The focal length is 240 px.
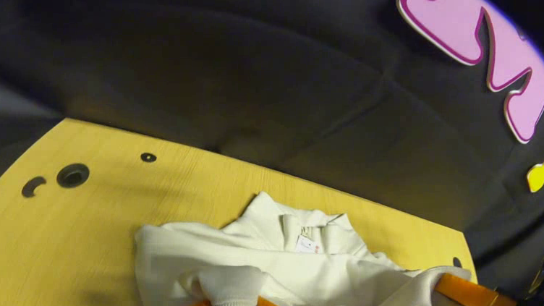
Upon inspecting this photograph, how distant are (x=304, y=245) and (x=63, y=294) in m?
0.317

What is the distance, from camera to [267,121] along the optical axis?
11.34 inches

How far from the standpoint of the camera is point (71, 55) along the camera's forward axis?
0.191 meters

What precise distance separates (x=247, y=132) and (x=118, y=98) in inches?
7.52

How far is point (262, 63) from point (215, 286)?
0.728 ft

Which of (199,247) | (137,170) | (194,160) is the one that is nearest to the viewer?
(199,247)

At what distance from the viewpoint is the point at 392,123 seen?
0.257 meters

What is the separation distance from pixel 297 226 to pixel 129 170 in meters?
0.270

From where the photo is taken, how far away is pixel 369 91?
23.0 cm

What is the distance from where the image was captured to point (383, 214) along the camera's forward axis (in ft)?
1.401

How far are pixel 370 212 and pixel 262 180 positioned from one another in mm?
231

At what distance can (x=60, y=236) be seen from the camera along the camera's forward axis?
0.586 feet

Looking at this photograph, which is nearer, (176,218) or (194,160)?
(176,218)

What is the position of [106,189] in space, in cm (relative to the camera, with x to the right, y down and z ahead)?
(-23.1, 4.9, 26.2)

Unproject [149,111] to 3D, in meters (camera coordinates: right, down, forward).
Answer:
(-0.165, -0.072, 0.287)

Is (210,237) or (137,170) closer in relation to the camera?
(210,237)

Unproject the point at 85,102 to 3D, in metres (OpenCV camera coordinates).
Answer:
(-0.276, -0.108, 0.265)

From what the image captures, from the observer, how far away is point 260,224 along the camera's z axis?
0.296 meters

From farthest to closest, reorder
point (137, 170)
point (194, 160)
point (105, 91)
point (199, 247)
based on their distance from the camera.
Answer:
point (194, 160), point (137, 170), point (105, 91), point (199, 247)

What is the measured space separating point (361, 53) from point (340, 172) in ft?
0.707

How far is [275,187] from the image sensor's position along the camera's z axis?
374mm

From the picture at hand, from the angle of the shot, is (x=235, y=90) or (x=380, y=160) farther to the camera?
(x=380, y=160)

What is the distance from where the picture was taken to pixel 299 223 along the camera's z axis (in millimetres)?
318
